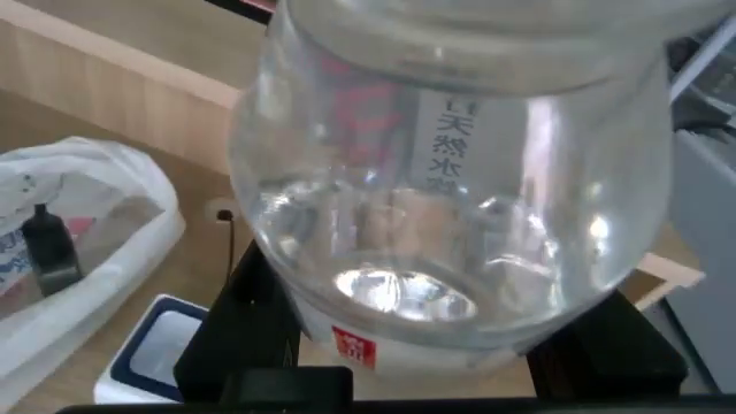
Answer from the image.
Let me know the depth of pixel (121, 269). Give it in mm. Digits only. 418
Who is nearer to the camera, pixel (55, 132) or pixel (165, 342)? pixel (165, 342)
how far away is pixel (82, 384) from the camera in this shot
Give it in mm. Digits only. 394
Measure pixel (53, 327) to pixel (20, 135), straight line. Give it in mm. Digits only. 320
